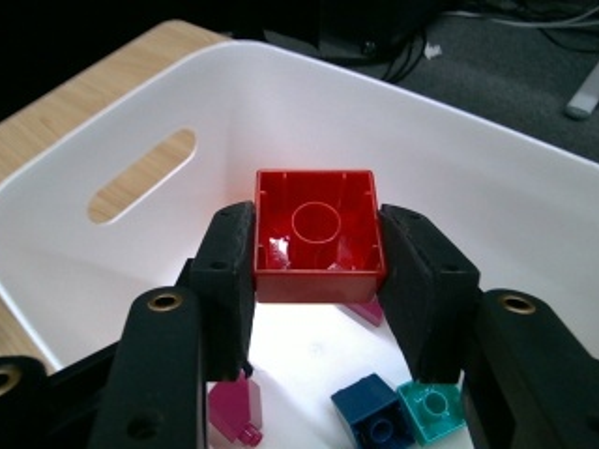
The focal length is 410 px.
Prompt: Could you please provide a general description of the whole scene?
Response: A black two-fingered gripper is holding a red plastic block above a white bin that contains several magenta, dark blue and teal pieces. The bin has an oval handle opening and rests on a light wooden surface. Dark equipment, cables and a grey floor are visible in the background.

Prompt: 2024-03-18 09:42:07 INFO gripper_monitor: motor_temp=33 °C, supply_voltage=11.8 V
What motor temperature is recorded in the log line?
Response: The recorded motor temperature is 33 °C.

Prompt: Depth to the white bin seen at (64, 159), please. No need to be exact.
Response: Roughly 8 in from the viewpoint.

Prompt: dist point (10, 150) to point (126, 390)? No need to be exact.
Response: I'd say 19 in.

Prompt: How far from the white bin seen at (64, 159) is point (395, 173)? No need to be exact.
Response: About 7 in, straight-line.

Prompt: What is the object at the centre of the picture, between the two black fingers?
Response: It is a red plastic block with its hollow side facing the camera.

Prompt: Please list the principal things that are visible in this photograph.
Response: The photograph shows a black gripper, a red plastic block, a white bin, several other coloured blocks, a light wooden surface and some cables.

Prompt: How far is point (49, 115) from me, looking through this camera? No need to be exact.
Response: 18 in or so.

